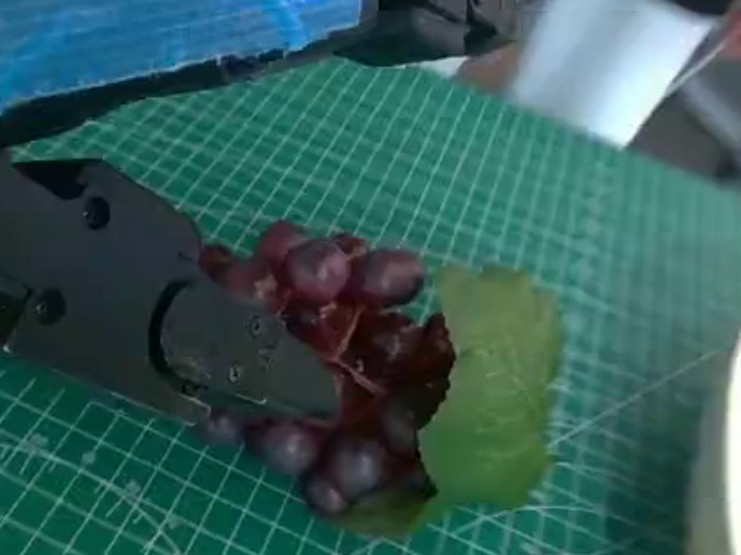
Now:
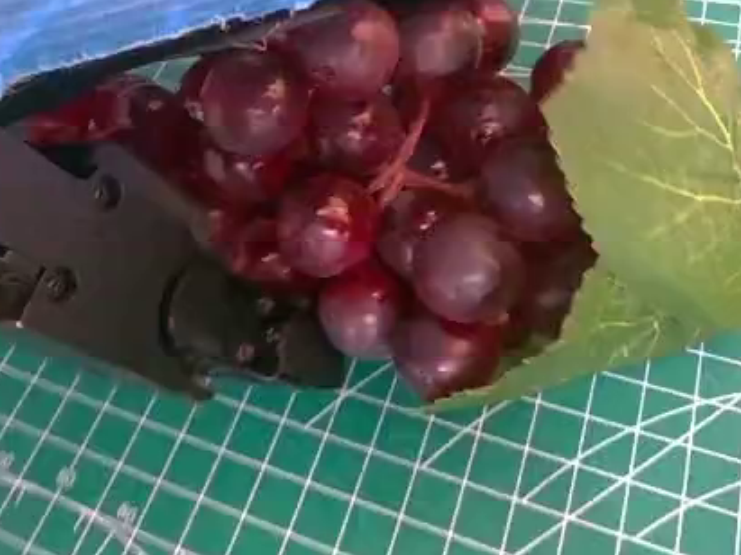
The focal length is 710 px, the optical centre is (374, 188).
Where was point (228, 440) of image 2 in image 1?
[206, 449]
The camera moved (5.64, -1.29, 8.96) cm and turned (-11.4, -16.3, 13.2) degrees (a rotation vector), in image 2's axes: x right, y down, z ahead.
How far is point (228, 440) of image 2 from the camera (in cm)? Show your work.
In image 1: (206, 449)
Lens distortion: small
With the camera's turn undone = (206, 449) rotated by (11.4, 16.3, -13.2) degrees = (457, 302)
Shift in x = 457 - 228 = 229 px
Pixels from centre = 457 - 374 = 83 px
Depth = (focal length * move right - pixels from centre * move ahead) / shift = (710 * 5.64 - 83 * 8.96) / 229 = (4004.4 - 743.68) / 229 = 3260.72 / 229 = 14.2 cm
